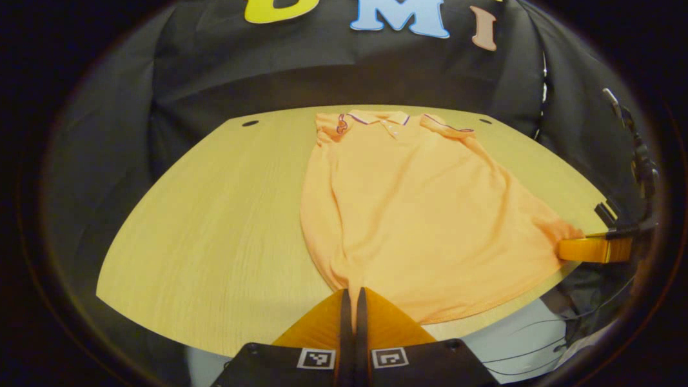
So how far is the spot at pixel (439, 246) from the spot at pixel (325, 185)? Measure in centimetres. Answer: ~17.1cm
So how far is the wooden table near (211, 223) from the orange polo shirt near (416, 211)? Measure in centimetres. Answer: ~25.8cm
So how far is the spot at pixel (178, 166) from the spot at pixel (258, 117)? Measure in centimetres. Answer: ~38.4cm
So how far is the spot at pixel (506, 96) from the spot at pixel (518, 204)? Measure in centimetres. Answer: ~86.8cm
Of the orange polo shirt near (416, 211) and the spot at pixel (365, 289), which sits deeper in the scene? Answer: The orange polo shirt near (416, 211)
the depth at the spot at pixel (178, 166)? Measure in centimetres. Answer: ~37.0cm
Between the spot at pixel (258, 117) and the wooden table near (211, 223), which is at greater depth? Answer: The spot at pixel (258, 117)
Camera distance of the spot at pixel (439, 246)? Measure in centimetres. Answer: ~19.0cm
